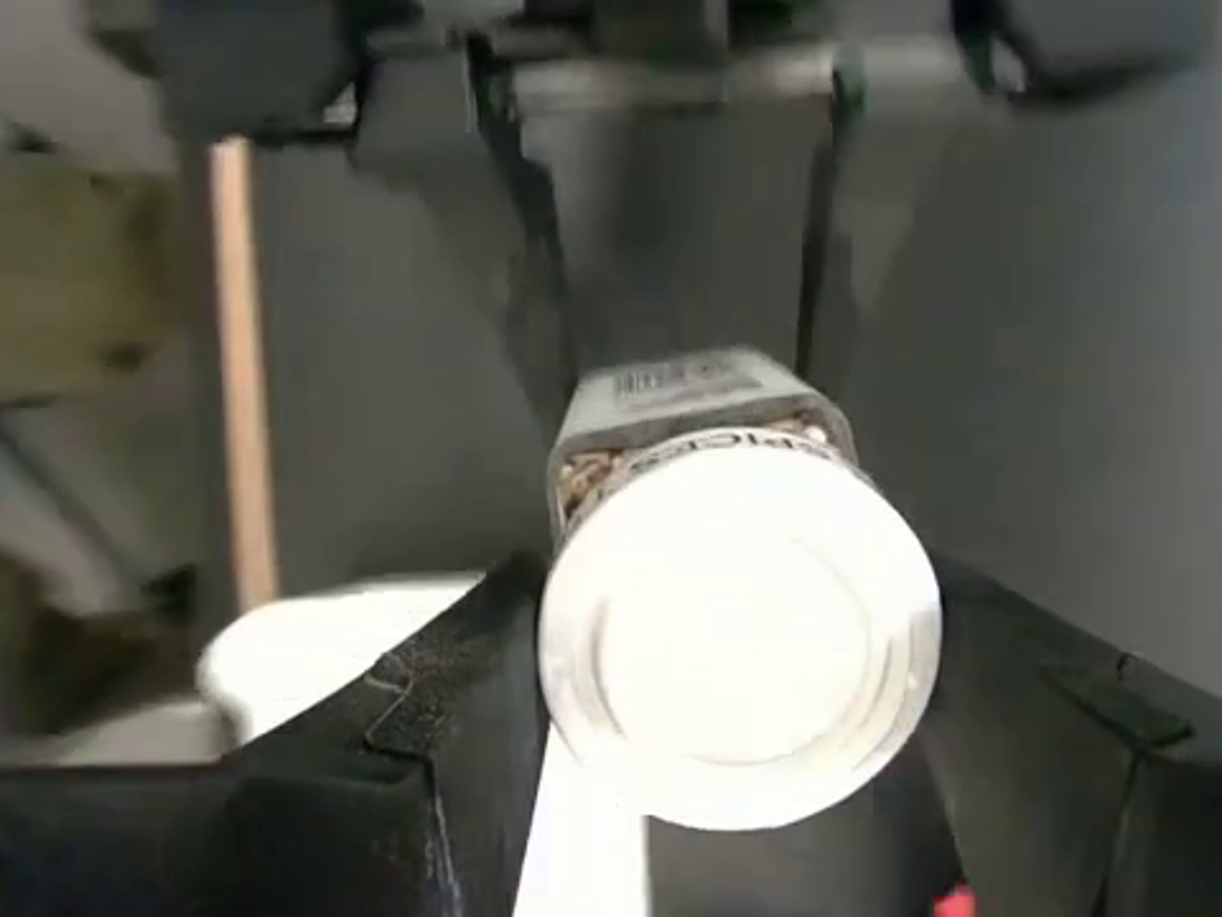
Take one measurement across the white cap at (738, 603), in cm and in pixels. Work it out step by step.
Real span ~ 4.3 cm
Edges: (733, 449), (747, 829)
Apparent span = sqrt((747 - 733)**2 + (829 - 449)**2) = 380 px
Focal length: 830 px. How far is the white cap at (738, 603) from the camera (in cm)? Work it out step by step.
Distance from the camera = focal length * real span / apparent span = 830 * 4.3 / 380 = 9.4 cm
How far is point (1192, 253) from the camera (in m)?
0.380
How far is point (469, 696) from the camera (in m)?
0.067
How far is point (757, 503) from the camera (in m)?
0.090
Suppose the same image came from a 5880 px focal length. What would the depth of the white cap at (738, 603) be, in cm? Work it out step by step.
Distance from the camera = focal length * real span / apparent span = 5880 * 4.3 / 380 = 66.5 cm
